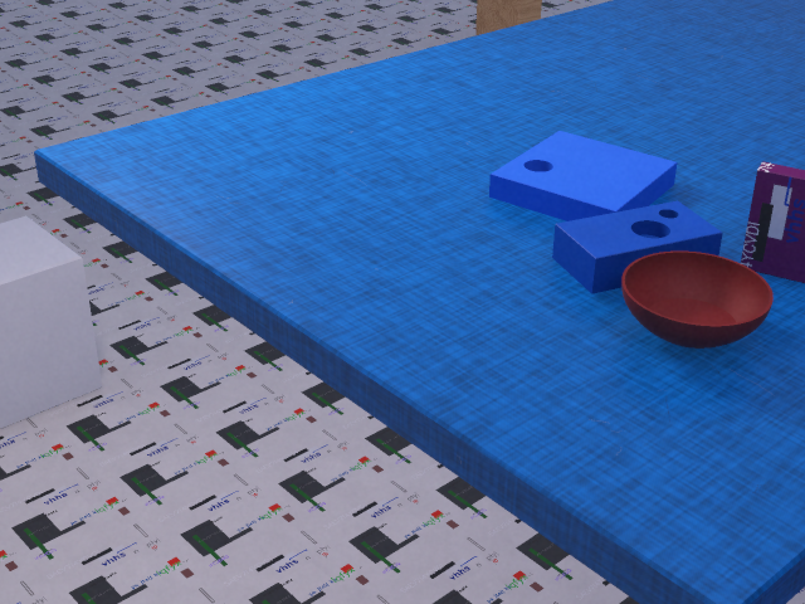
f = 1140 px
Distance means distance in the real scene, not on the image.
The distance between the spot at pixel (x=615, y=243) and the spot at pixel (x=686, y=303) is 6.4 centimeters.
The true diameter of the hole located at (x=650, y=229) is 2.7 centimeters.
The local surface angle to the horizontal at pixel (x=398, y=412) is 90 degrees.
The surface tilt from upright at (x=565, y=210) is 0 degrees.
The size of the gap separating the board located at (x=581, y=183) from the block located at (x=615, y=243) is 1.3 centimeters.
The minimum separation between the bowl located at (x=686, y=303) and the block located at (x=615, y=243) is 1.9 centimeters.
